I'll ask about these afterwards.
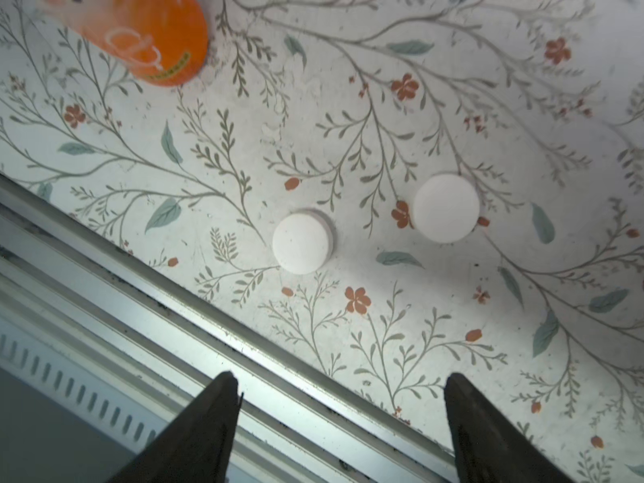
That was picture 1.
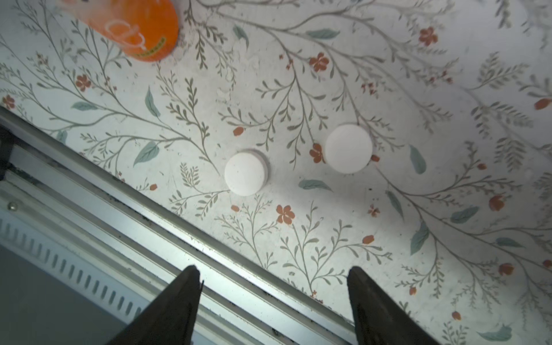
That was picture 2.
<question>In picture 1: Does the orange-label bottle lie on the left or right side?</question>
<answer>Left.</answer>
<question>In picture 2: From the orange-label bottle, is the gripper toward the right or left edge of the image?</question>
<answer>Right.</answer>
